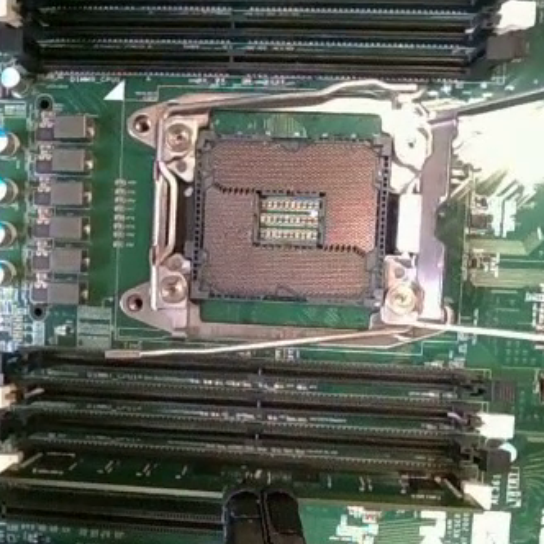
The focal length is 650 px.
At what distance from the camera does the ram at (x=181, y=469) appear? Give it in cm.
Around 20.1 centimetres.

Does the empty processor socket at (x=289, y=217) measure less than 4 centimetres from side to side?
No.

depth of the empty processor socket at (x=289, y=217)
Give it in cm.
Somewhere near 19.9 centimetres.

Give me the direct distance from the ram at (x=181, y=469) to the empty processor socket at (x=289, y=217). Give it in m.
0.085 metres or so.

